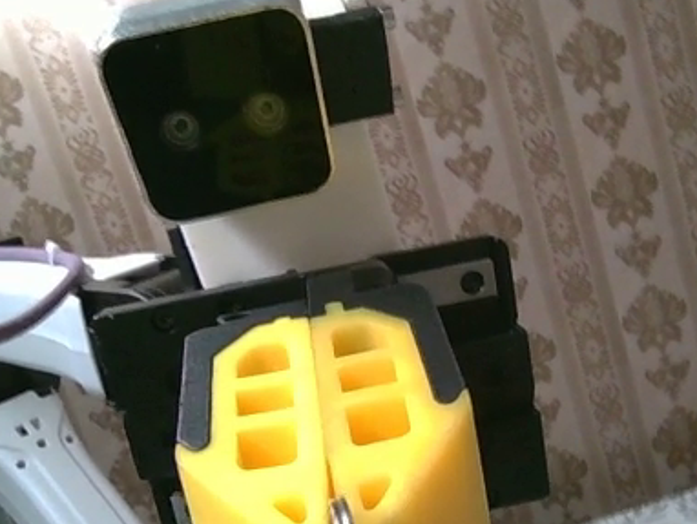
(1) Along the viewing direction, how far away is point column 506, row 35 (metres)? Use a full sentence.
Solution: Relative to the camera, point column 506, row 35 sits at a depth of 0.696 meters.
(2) Which of point column 380, row 210 or point column 610, row 104 is the shorter distance from the camera? Use a full sentence.
Solution: Out of point column 380, row 210 and point column 610, row 104, closest to the camera is point column 380, row 210.
(3) Which has the larger distance to the camera, point column 281, row 324 or point column 296, row 419? Use a full sentence.
Solution: As for point column 281, row 324 and point column 296, row 419, the farther away is point column 281, row 324.
(4) What's the z-distance of point column 387, row 426 from the camera (metres)? Use a full sentence.
Solution: The distance between the lens and point column 387, row 426 is 0.120 meters.
(5) Give the depth of point column 659, row 128 relative to the camera. Report lengths in metres. Use a full sentence.
Solution: The camera sees point column 659, row 128 at a depth of 0.709 meters.
(6) How far does point column 387, row 426 sit from point column 296, row 419 (metres)? Use a full sentence.
Solution: Point column 387, row 426 lies at a distance from point column 296, row 419 of about 0.016 meters.
